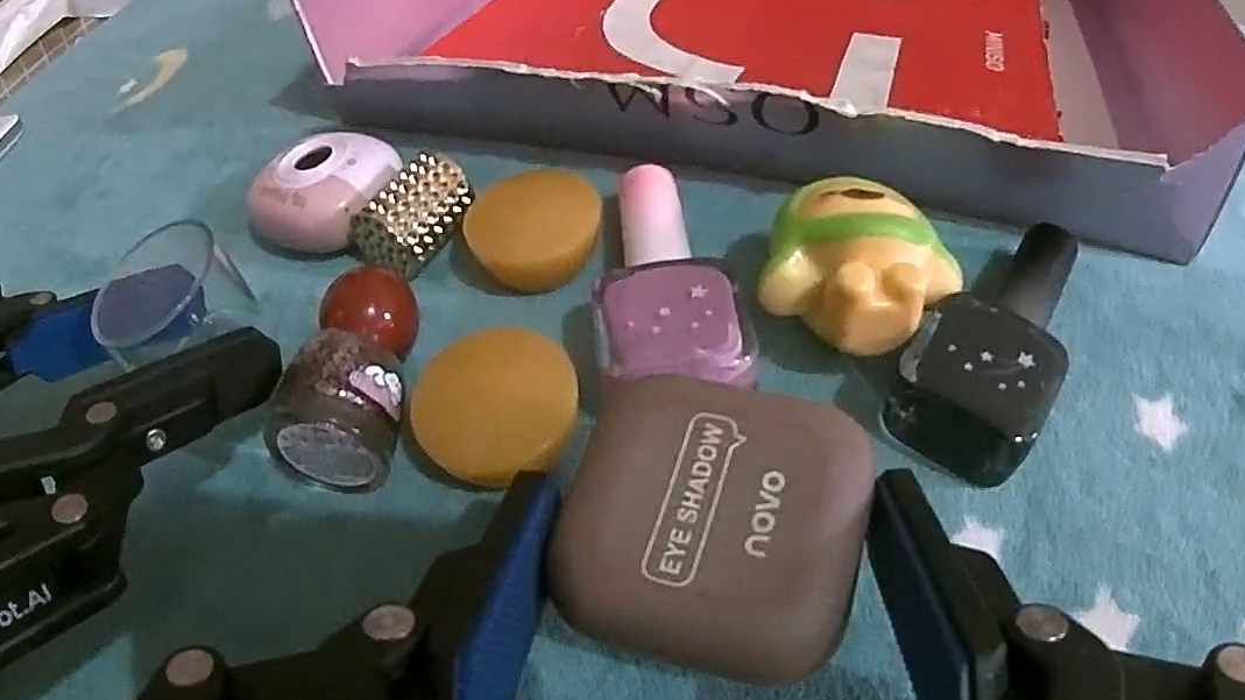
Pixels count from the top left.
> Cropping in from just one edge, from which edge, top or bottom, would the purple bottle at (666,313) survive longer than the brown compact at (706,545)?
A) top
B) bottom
B)
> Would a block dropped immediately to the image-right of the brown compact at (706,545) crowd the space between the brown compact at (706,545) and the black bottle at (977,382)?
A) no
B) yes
B)
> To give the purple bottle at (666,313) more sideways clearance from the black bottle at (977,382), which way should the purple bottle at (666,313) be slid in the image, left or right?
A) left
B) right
A)
